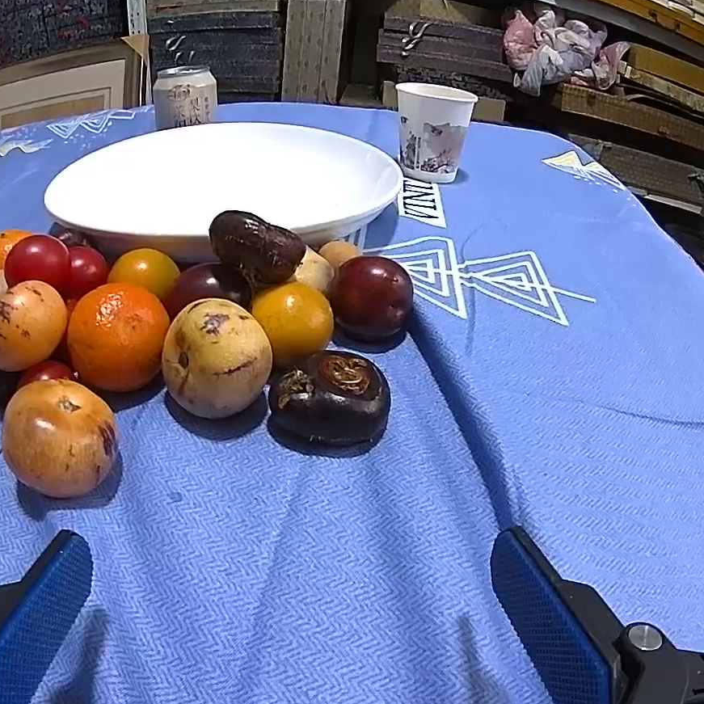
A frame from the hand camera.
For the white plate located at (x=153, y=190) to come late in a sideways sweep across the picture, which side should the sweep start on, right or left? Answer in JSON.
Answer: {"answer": "right"}
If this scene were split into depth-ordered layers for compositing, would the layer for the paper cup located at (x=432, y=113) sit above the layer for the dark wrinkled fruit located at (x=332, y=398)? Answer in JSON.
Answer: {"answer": "no"}
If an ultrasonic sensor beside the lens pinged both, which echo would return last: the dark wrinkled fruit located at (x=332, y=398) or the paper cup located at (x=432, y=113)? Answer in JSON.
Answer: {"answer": "the paper cup"}
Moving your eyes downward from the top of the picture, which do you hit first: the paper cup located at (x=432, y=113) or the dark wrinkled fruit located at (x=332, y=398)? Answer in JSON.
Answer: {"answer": "the paper cup"}
